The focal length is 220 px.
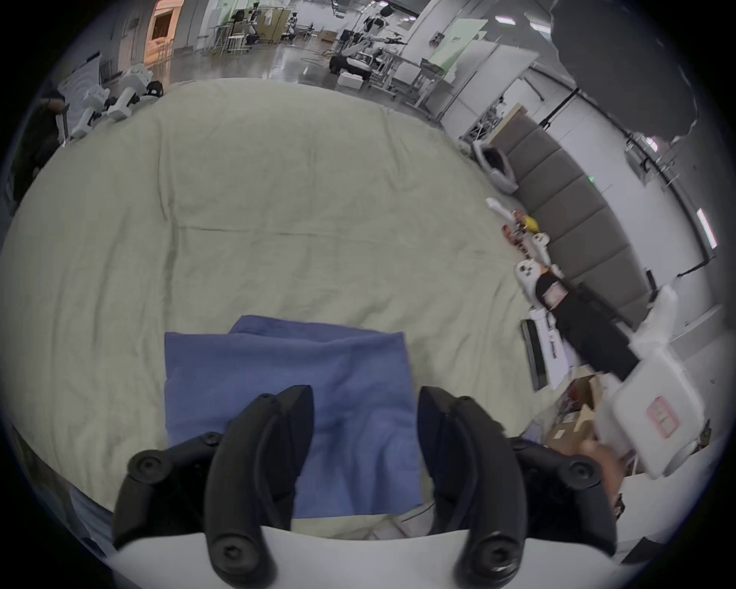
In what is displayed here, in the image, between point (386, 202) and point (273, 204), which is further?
point (386, 202)

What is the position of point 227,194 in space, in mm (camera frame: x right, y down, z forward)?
(-191, -137, 235)

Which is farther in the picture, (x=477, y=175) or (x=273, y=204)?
(x=477, y=175)

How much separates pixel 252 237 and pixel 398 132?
1.901 ft

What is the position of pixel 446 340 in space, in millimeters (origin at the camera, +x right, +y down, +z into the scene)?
(110, 62, 287)

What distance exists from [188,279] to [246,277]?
6.7cm

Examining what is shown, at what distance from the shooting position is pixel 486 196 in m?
0.596

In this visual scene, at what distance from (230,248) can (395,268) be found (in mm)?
214

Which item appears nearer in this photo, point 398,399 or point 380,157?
point 398,399

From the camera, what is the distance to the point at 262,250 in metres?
0.228

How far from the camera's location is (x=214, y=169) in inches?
9.48

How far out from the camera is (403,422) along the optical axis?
0.667ft

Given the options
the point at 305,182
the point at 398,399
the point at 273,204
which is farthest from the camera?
the point at 305,182

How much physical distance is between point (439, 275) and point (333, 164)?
0.271 m

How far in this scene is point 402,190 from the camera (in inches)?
15.50

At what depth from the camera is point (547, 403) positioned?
0.340m

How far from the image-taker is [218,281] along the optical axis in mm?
194

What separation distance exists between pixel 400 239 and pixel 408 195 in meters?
0.133

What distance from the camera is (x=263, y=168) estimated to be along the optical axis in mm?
279

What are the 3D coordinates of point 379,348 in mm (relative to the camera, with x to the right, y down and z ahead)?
(13, 57, 229)

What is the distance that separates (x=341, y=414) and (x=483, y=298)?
12.21 inches

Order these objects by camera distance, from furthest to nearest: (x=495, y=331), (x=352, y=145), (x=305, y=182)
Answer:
(x=352, y=145), (x=495, y=331), (x=305, y=182)

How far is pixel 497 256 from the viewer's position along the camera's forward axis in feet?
1.484
